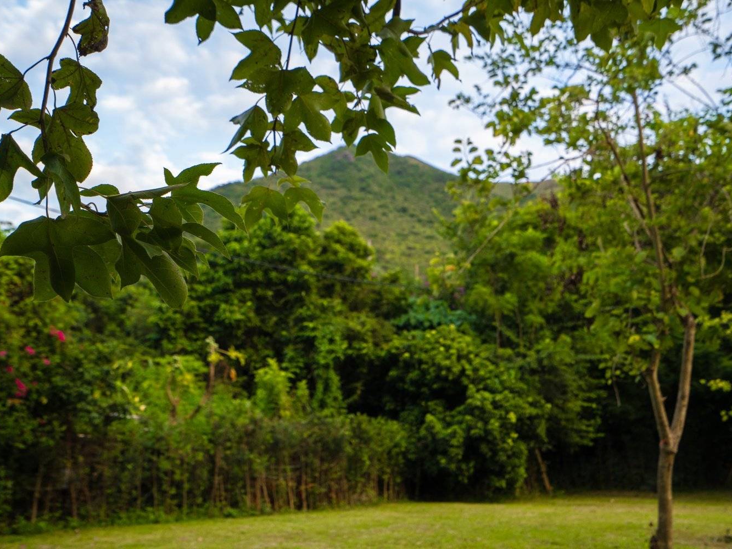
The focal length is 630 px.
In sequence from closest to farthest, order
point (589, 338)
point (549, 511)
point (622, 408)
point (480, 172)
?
point (480, 172), point (589, 338), point (549, 511), point (622, 408)

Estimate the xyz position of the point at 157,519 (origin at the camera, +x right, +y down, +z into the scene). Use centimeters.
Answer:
(-273, 321, 831)

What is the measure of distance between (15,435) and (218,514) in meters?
3.33

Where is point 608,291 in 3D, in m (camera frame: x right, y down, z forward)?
(1.91, 0.13, 4.97)

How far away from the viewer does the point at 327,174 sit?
37.7m

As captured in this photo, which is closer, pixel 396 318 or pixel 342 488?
pixel 342 488

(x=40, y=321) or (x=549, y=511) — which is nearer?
(x=40, y=321)

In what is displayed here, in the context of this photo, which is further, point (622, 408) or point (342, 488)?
point (622, 408)

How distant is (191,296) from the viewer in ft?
53.7

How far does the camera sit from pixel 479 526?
26.6 feet

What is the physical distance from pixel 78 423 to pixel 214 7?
303 inches

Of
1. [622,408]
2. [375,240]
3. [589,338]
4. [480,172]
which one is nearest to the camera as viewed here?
[480,172]

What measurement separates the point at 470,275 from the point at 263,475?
6.10 meters

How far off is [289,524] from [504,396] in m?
5.34

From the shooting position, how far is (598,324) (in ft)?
13.3

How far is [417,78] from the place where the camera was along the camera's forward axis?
1.13 metres

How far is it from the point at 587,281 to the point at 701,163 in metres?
1.32

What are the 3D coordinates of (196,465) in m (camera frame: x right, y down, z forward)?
(-2.38, 2.69, 8.91)

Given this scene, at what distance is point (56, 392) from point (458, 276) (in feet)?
16.2

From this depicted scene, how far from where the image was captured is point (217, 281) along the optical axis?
631 inches

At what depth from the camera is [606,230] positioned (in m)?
5.84

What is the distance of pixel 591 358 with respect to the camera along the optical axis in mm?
13944

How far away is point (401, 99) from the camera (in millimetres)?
1119
